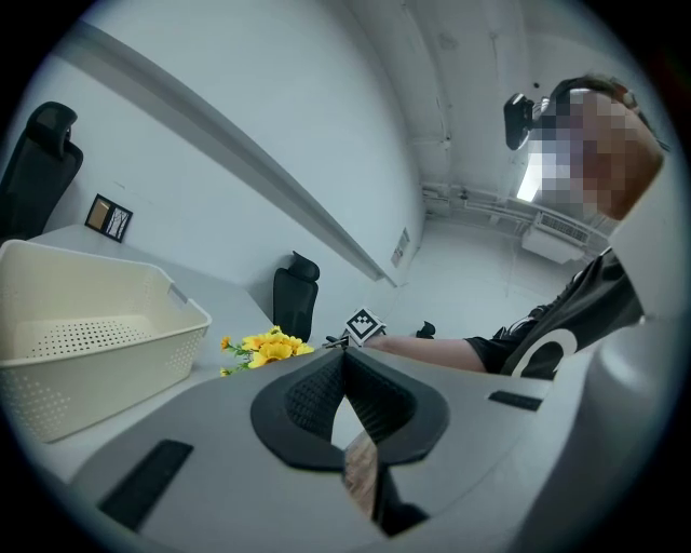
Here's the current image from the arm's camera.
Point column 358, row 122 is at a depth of 0.997 m.
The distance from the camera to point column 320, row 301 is 1.578 m.
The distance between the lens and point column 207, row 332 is 0.390 m.
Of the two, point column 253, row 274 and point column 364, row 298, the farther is point column 364, row 298.
